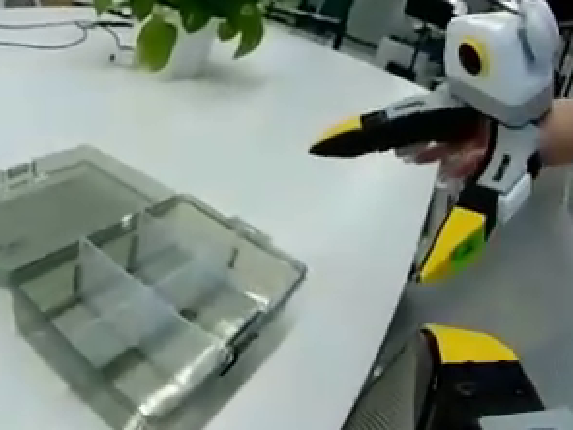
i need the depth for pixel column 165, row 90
62.5 centimetres.
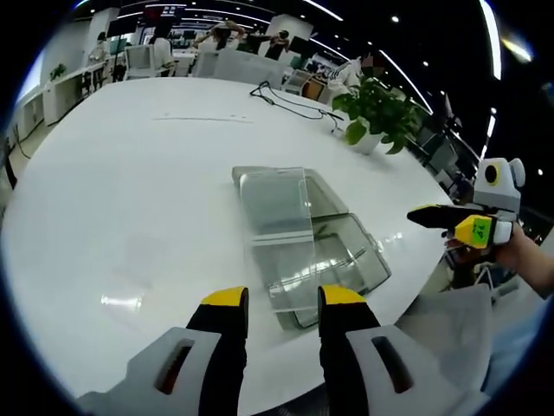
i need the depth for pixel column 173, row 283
15.6 centimetres.
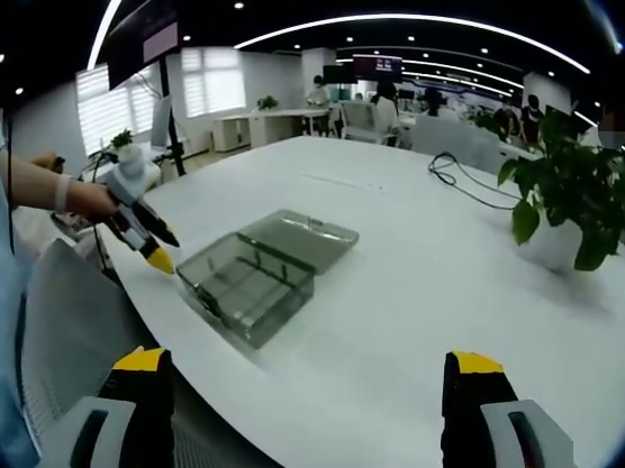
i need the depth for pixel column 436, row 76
462.5 centimetres.
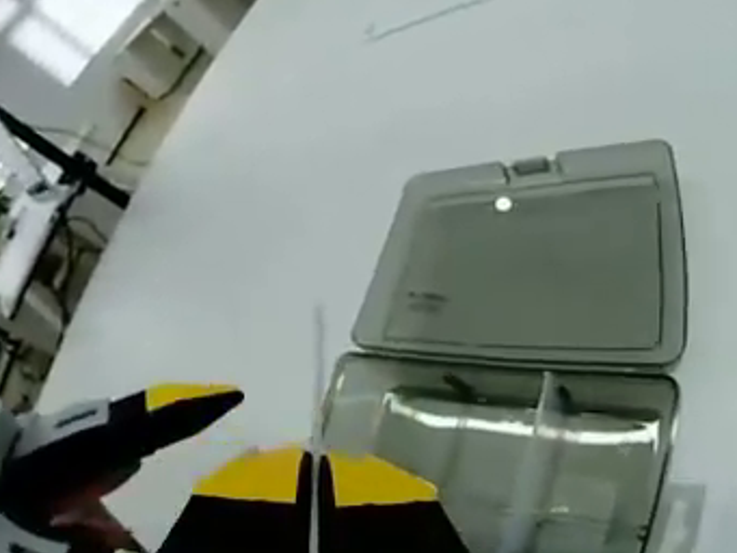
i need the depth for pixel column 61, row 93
359.0 centimetres.
